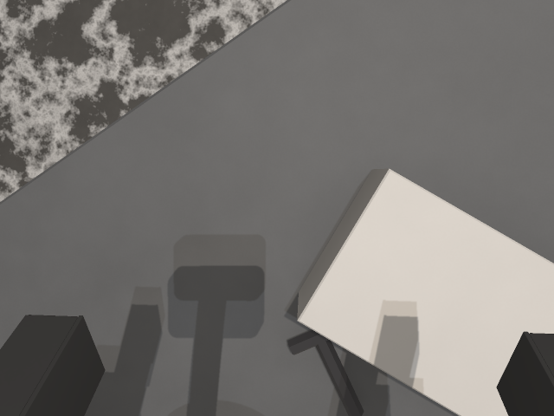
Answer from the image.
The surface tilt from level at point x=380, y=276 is 0 degrees.
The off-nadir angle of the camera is 6 degrees.
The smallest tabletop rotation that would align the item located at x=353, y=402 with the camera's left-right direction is 65 degrees.
